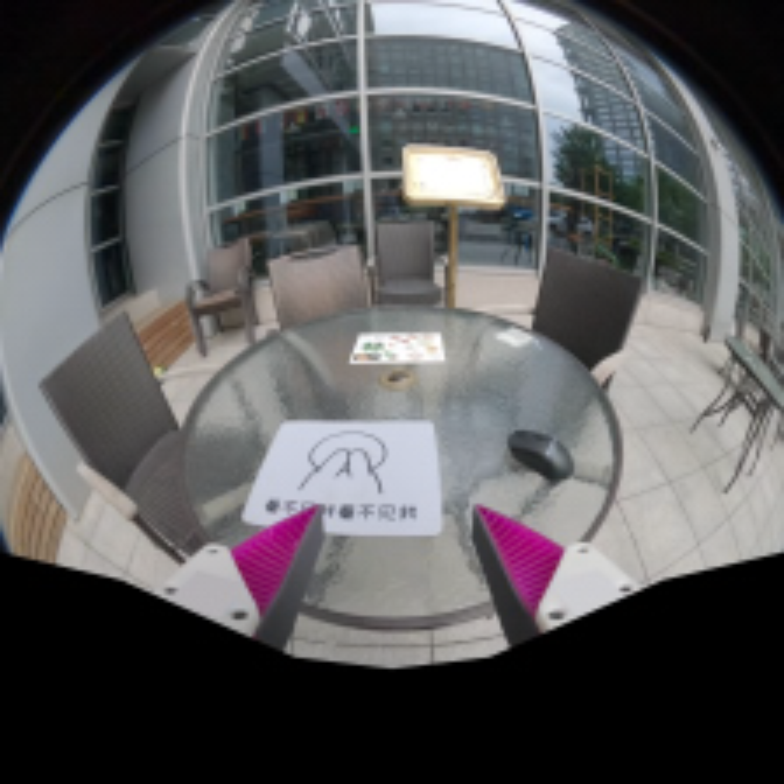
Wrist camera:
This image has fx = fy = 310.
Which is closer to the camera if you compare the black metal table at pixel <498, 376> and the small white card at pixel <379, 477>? The small white card.
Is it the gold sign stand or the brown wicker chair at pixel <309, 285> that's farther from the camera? The brown wicker chair.
